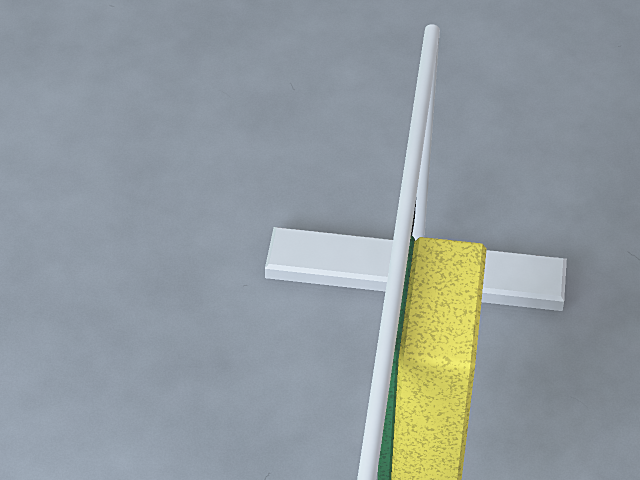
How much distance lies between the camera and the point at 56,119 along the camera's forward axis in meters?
0.988

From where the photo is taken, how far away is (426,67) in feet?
2.475

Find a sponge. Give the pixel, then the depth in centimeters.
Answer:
[433, 362], 66.3 centimeters

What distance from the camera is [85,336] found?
34.78 inches

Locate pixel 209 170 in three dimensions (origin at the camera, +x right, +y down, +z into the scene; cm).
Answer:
(-6.3, -4.0, 96.1)

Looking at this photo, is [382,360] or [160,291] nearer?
[382,360]

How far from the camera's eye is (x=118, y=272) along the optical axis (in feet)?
2.992

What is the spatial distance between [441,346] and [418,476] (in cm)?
8.3

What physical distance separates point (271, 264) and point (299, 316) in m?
0.032

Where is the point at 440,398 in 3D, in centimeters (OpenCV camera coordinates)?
(4.9, 6.4, 67.9)

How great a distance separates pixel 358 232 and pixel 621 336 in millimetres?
155

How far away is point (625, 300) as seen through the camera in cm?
90.0

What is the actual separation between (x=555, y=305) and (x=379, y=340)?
255 mm

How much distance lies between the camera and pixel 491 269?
898mm

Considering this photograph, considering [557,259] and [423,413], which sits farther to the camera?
[557,259]

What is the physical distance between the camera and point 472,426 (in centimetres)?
84.7

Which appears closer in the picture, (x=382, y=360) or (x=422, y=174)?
(x=382, y=360)

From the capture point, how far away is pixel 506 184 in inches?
37.58
